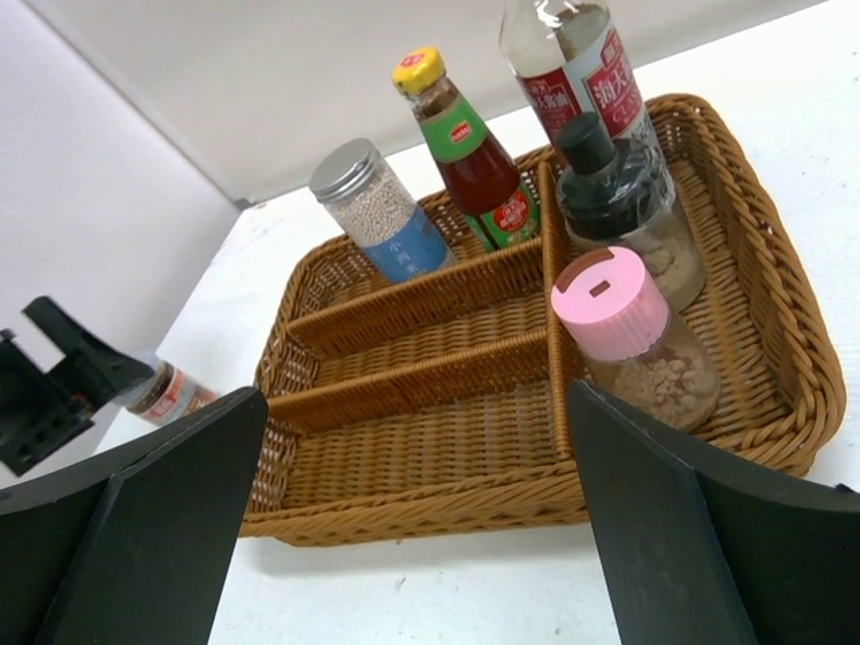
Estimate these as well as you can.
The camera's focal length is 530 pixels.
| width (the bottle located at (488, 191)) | 0.040 metres |
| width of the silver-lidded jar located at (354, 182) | 0.056 metres |
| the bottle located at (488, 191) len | 0.148 metres |
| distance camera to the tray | 0.392 metres |
